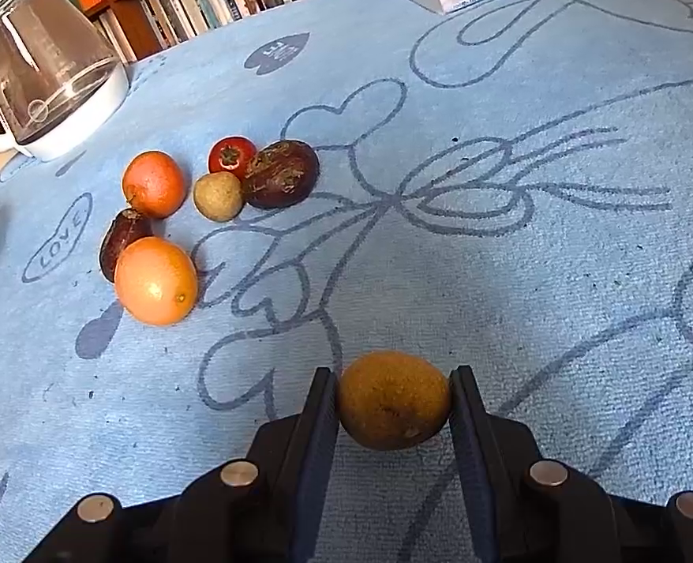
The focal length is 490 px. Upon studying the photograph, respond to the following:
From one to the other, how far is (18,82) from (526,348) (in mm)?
519

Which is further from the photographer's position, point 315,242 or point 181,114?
point 181,114

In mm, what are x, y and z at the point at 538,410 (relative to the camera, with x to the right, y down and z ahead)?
(55, 38, 130)

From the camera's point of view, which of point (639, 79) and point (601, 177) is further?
point (639, 79)

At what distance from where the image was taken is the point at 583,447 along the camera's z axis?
11.8 cm

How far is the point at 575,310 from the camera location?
0.478 feet

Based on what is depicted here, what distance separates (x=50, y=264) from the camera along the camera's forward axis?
0.294 meters

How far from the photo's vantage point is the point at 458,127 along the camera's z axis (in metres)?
0.229

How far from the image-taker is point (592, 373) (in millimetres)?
130

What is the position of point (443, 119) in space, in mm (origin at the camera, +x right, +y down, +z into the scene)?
(49, -83, 237)

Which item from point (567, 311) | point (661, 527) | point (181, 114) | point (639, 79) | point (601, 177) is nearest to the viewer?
point (661, 527)

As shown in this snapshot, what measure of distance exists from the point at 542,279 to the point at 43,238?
1.132 ft

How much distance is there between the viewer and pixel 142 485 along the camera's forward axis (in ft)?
0.524

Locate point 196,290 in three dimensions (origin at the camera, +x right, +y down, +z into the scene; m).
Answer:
(-0.066, 0.005, 0.208)

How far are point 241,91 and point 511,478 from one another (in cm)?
34.8

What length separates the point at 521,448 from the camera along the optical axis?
0.083 metres

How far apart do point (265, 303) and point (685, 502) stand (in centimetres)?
16.6

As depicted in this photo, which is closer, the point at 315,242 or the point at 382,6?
the point at 315,242

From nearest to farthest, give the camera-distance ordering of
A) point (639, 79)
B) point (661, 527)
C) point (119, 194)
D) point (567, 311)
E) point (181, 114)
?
point (661, 527) → point (567, 311) → point (639, 79) → point (119, 194) → point (181, 114)

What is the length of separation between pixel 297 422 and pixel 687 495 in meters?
0.076

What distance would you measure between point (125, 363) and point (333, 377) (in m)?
0.130

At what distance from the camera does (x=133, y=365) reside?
20.3 cm

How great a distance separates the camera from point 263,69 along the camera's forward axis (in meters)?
0.370
